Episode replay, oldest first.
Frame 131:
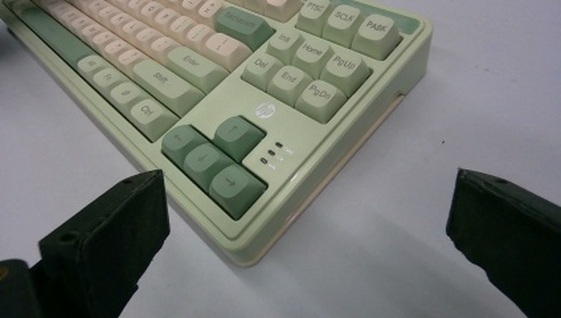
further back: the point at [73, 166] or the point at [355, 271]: point at [73, 166]
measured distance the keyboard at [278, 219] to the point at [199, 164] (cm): 4.1
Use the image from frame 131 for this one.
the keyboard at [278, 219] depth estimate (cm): 12.0
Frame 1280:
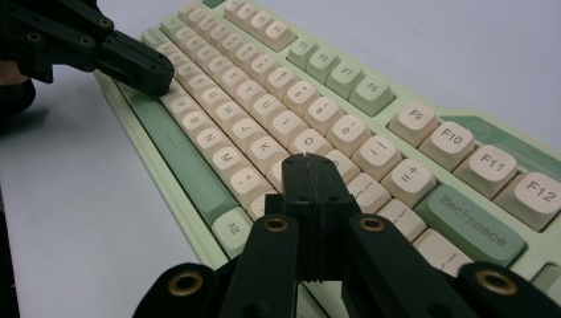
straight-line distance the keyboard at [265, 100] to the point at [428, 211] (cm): 10.5
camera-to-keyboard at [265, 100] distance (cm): 17.2
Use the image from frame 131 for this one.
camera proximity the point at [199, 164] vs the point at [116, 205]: point at [116, 205]
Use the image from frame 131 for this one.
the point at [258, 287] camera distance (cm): 12.0
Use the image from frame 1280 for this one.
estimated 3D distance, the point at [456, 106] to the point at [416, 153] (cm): 7.5
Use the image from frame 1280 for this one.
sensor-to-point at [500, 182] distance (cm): 11.7
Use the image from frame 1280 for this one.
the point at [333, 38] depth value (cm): 24.6
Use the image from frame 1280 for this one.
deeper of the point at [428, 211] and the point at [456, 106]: point at [456, 106]
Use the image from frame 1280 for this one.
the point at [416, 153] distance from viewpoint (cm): 13.8
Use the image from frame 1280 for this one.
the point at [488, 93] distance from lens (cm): 18.8
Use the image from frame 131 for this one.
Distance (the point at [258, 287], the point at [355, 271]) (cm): 4.1
